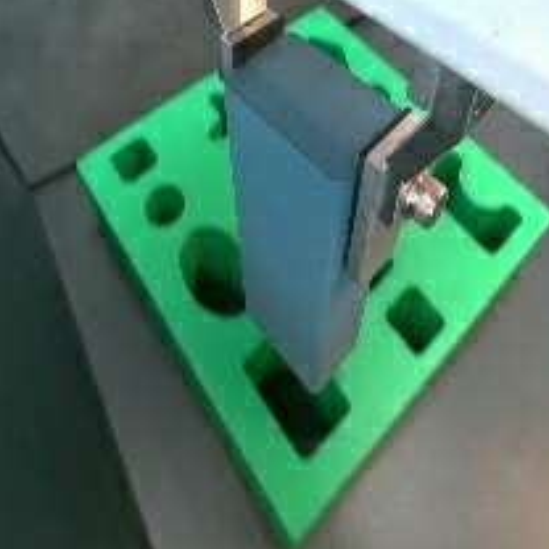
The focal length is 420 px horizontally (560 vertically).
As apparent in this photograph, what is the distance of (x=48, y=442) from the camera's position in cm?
19.8

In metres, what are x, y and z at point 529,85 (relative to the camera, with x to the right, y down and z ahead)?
(0.041, -0.023, 0.066)

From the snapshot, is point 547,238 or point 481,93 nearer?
point 481,93

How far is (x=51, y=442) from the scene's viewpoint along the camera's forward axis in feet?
0.656

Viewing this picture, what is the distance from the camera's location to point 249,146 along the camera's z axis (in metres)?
0.137

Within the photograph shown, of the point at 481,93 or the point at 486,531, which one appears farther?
the point at 486,531

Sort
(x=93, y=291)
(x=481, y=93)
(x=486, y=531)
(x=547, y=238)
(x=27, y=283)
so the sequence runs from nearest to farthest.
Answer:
1. (x=481, y=93)
2. (x=486, y=531)
3. (x=27, y=283)
4. (x=93, y=291)
5. (x=547, y=238)

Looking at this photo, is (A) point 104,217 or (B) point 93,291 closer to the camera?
(A) point 104,217

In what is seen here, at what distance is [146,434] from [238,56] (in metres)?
0.188

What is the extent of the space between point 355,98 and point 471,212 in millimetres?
187

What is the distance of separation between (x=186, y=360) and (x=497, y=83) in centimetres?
19.6

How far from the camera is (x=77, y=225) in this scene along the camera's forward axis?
0.323m

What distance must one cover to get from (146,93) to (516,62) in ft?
1.126

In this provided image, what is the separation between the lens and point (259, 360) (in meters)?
0.241

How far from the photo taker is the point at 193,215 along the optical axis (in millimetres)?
266

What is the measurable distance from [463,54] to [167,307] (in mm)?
196

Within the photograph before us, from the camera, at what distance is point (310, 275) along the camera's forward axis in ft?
0.479

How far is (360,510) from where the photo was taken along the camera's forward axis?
239 mm

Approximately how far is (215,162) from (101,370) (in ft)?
0.425

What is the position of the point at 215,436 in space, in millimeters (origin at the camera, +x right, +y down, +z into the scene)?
(-37, 76, 256)

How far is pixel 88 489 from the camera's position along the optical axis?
20.7 centimetres

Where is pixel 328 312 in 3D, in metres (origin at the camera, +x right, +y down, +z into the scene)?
(0.020, 0.011, 0.154)

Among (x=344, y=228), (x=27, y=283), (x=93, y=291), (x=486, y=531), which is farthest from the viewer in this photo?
(x=93, y=291)
